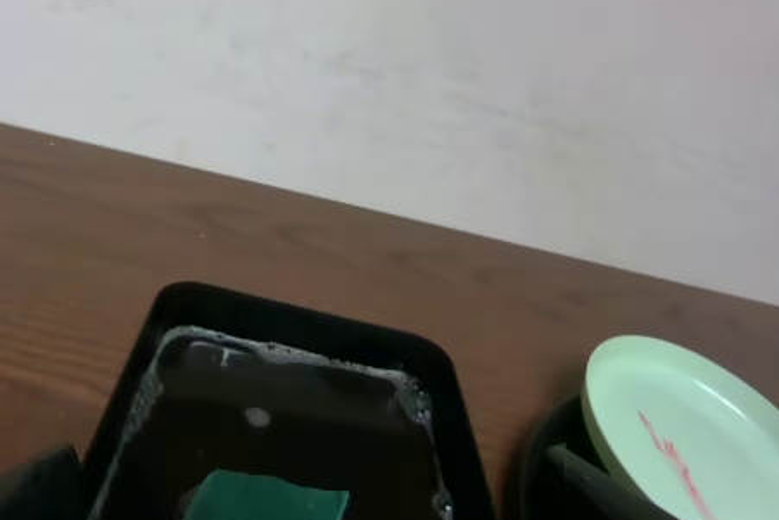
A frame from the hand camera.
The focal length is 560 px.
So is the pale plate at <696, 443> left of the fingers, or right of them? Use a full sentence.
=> Compared with the jaws, the pale plate at <696, 443> is off to the right.
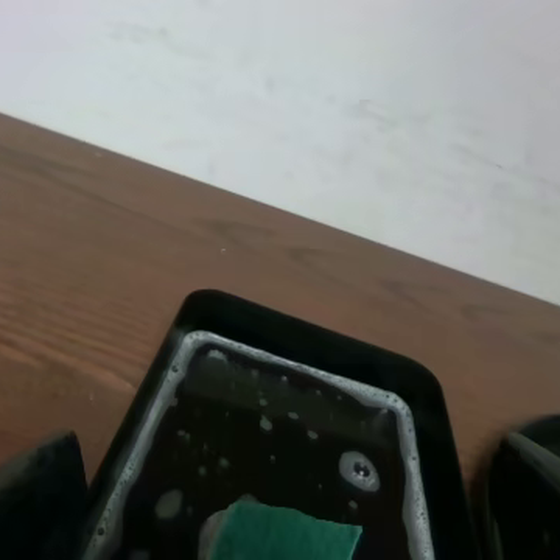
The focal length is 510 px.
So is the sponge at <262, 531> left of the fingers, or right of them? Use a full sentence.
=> Compared with the jaws, the sponge at <262, 531> is off to the left.
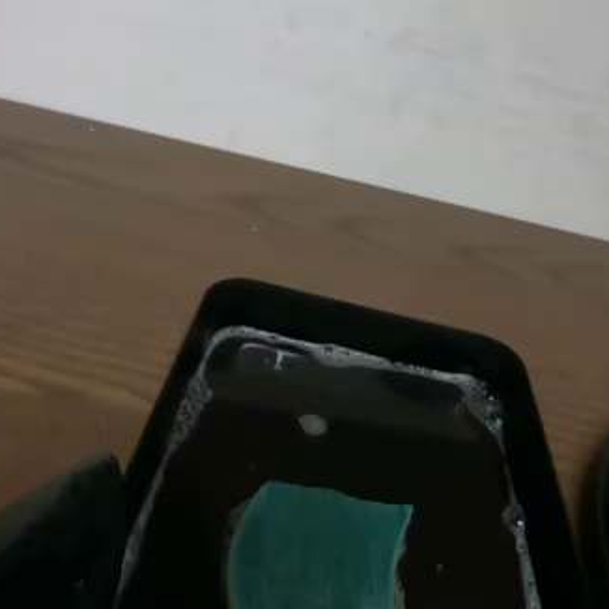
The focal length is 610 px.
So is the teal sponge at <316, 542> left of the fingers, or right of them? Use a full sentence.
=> Compared with the jaws, the teal sponge at <316, 542> is off to the left.
